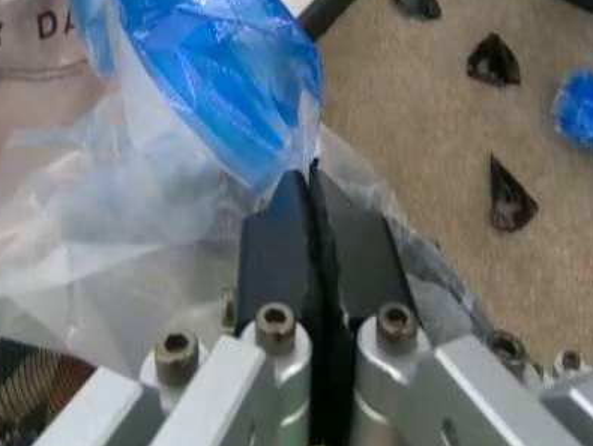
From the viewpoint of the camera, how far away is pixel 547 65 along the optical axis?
639mm

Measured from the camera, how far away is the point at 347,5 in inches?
26.65

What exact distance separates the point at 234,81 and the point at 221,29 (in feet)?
0.038

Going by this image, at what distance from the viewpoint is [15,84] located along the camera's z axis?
0.985 feet

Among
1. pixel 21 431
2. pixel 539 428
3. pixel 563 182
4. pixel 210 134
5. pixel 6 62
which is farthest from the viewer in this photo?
pixel 563 182

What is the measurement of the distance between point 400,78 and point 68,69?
44.1 centimetres

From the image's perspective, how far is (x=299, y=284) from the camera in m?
0.101

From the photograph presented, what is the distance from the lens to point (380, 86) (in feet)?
2.080

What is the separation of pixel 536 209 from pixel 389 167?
16.6 cm

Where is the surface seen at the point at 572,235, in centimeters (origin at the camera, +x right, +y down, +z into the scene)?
(30.3, 0.9, 55.9)

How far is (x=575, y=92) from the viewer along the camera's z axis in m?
0.565

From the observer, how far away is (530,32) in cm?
65.8

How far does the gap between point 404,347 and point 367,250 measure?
0.025 metres

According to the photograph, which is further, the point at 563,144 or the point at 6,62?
the point at 563,144

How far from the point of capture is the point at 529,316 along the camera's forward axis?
528mm

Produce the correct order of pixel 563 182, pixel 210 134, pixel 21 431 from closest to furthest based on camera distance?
pixel 210 134 → pixel 21 431 → pixel 563 182

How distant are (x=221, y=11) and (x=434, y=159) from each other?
49.7cm

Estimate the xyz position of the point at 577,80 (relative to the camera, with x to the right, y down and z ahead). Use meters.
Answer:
(0.317, -0.122, 0.570)

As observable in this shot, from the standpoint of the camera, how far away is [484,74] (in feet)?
2.091

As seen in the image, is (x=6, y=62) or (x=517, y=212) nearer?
(x=6, y=62)

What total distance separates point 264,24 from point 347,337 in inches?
2.98

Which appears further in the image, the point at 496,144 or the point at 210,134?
the point at 496,144

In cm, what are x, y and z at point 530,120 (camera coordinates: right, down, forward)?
(28.3, -9.4, 61.1)
